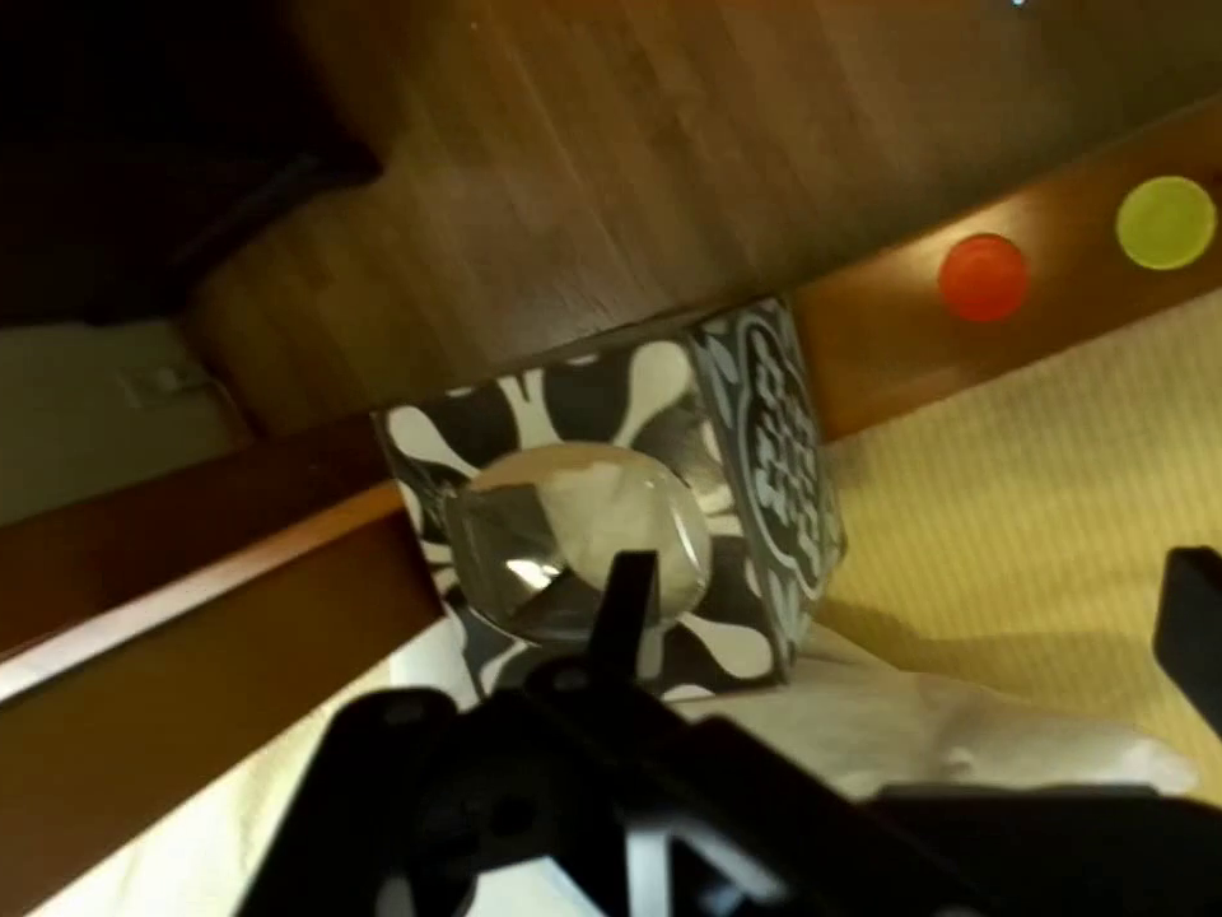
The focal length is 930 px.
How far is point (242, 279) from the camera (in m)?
1.556
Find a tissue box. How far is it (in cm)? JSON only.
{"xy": [681, 392], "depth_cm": 26.4}
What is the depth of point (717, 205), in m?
1.298
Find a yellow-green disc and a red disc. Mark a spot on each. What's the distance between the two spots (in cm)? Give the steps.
Yellow-green disc: pixel (1169, 208), depth ≈ 33.0 cm
Red disc: pixel (982, 271), depth ≈ 35.3 cm
Offset across the image ≈ 6.3 cm
Depth offset = 35.3 - 33.0 = 2.3 cm
Total distance = √(offset across the image² + depth offset²) = √(6.3² + 2.3²) = 6.7 cm
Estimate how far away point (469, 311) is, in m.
1.455
